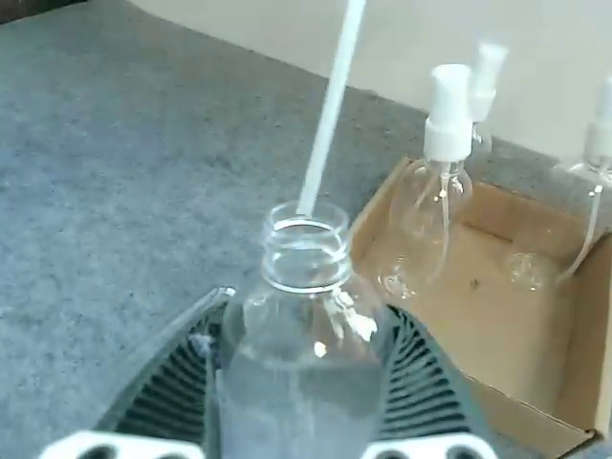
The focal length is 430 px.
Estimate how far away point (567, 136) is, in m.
0.402
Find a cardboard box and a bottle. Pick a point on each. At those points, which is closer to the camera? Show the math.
Cardboard box: at (532, 351), depth ≈ 26.1 cm
Bottle: at (432, 190), depth ≈ 22.9 cm
Depths: 22.9 < 26.1
Closer to the camera: bottle
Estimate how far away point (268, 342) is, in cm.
9.7
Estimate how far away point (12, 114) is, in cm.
41.0
